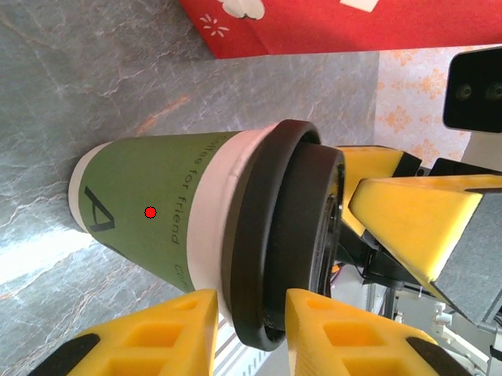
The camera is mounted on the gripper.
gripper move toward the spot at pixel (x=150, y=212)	left by 3.8 centimeters / up by 1.4 centimeters / forward by 3.0 centimeters
